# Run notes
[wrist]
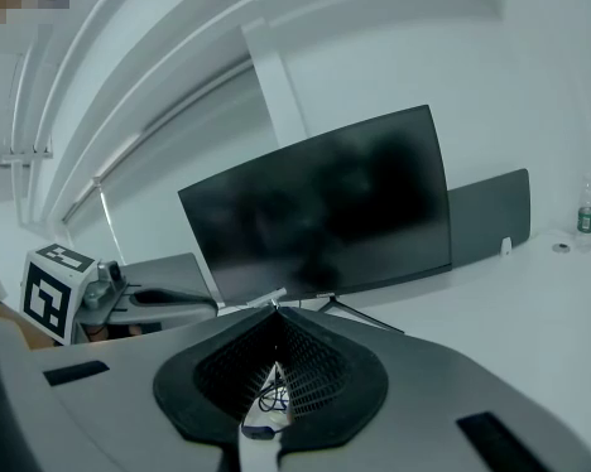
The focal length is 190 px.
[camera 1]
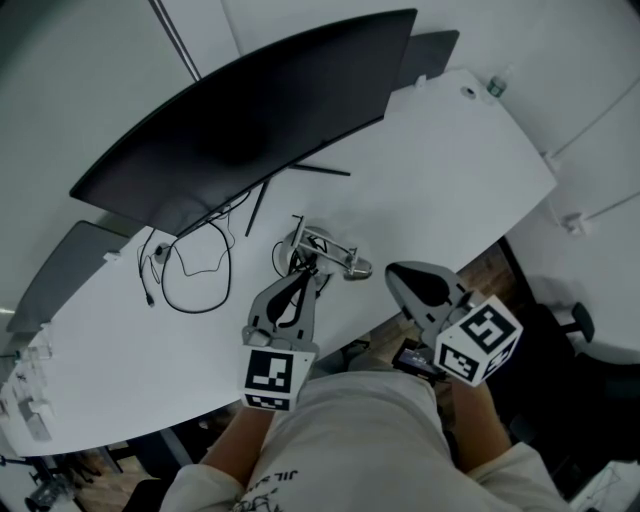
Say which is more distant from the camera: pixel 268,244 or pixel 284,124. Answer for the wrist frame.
Pixel 284,124
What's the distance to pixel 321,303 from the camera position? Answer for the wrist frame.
575 millimeters
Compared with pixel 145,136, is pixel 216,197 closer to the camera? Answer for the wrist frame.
Yes
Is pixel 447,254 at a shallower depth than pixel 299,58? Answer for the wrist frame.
Yes
